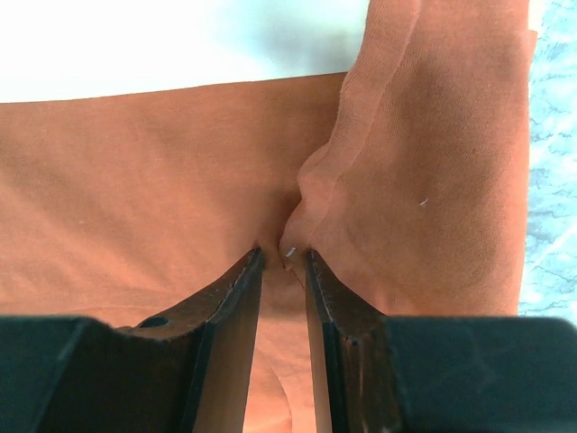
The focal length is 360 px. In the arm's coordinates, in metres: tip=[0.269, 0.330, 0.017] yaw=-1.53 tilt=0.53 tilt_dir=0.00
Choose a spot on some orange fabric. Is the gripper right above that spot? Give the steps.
Orange fabric: at (135, 196)
Spot straight below the gripper: (282, 258)
Offset right in the image ≈ -0.057 m
Offset up in the image ≈ 0.028 m
Image right, in the arm's axes = (cos(yaw), sin(yaw)) = (cos(-1.53), sin(-1.53)) = (0.041, -0.999)
Image up, in the arm's axes = (-sin(yaw), cos(yaw)) = (0.999, 0.041)
Move = offset right · image right + offset up · image up = -0.057 · (0.041, -0.999) + 0.028 · (0.999, 0.041) = (0.026, 0.058) m
Goal = tip + move = (0.269, 0.330) + (0.026, 0.058) = (0.295, 0.388) m
Distance to move = √(0.026² + 0.058²) = 0.064 m
Lined up (within 0.02 m)? 0.064 ≥ 0.02, so no
